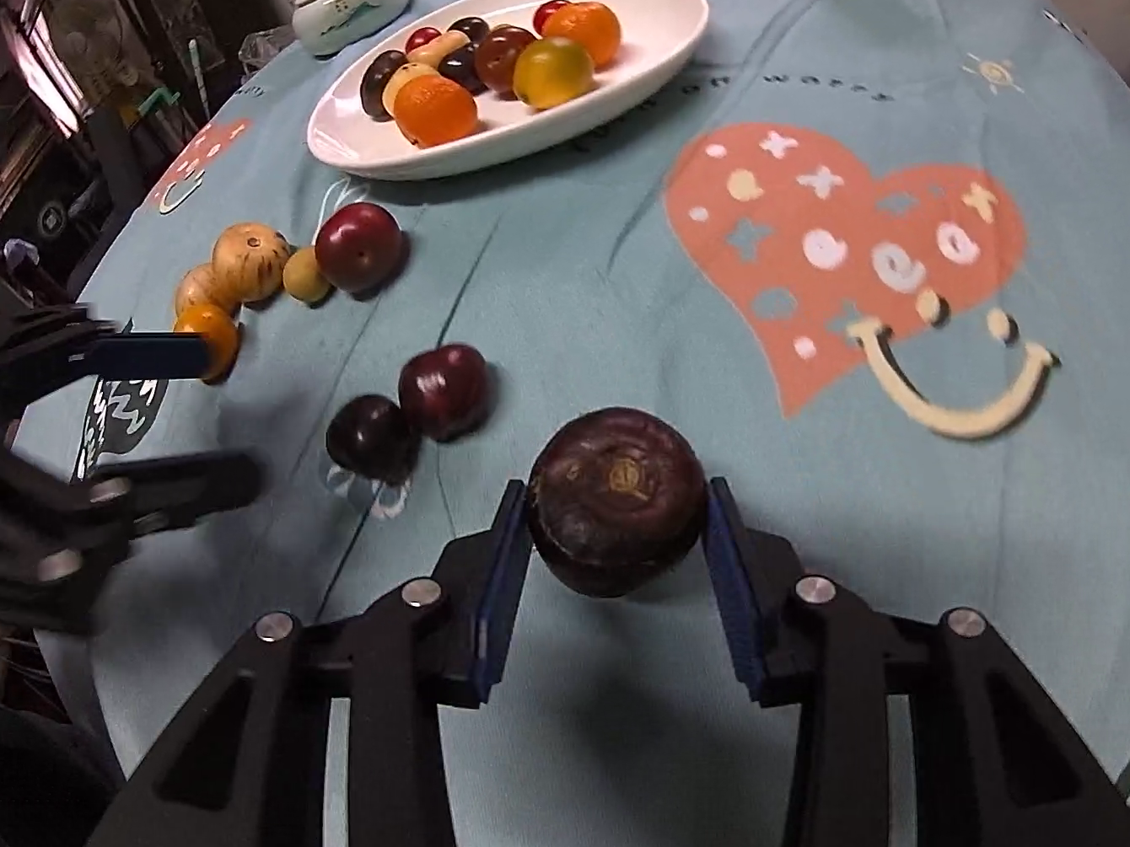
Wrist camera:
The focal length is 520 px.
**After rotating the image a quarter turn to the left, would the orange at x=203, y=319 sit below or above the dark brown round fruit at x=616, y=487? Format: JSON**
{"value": "below"}

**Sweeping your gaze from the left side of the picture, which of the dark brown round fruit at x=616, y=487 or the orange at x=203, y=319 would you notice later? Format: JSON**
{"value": "the dark brown round fruit"}

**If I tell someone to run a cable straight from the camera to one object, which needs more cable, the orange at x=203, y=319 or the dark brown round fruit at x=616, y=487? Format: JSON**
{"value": "the orange"}

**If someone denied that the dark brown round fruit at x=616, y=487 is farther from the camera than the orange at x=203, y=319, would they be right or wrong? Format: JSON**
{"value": "right"}

